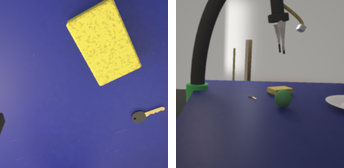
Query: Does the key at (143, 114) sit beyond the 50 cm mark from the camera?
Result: No
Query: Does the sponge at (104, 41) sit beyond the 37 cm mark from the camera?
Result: No
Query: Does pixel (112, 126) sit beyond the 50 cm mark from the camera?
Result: No
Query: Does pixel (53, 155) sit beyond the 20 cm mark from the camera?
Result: Yes
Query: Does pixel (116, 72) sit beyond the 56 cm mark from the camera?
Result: No
